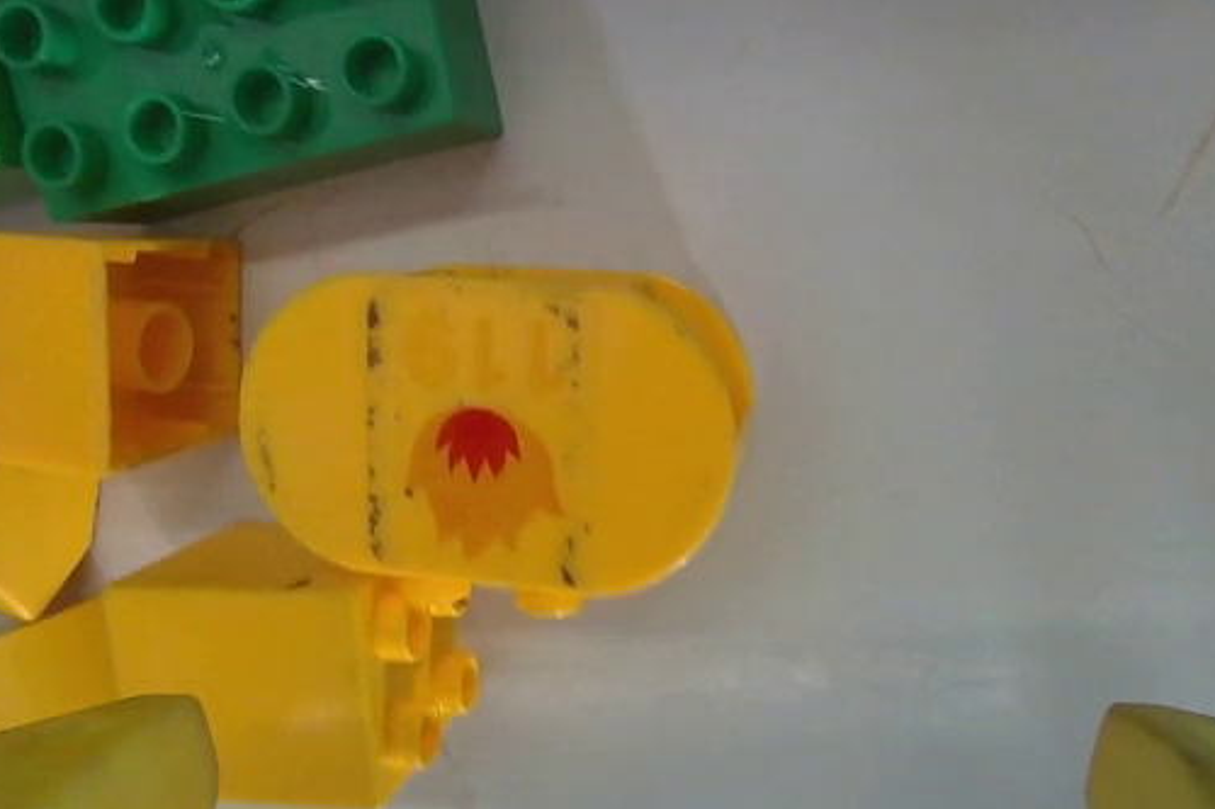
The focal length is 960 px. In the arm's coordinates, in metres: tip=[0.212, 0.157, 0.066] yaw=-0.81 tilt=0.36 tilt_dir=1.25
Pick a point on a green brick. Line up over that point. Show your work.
Green brick: at (297, 42)
Where the gripper would land: (714, 575)
Offset right in the picture ≈ -0.052 m
Offset up in the picture ≈ 0.076 m
Picture right, in the arm's axes = (cos(yaw), sin(yaw)) = (cos(-0.81), sin(-0.81)) = (0.689, -0.724)
Picture up, in the arm's axes = (-sin(yaw), cos(yaw)) = (0.724, 0.689)
Move = offset right · picture right + offset up · picture up = -0.052 · (0.689, -0.724) + 0.076 · (0.724, 0.689) = (0.019, 0.090) m
Target = tip + move = (0.212, 0.157) + (0.019, 0.090) = (0.231, 0.247) m
Length of the move = √(0.019² + 0.090²) = 0.092 m
Lined up already (within 0.02 m)? 0.092 ≥ 0.02, so no
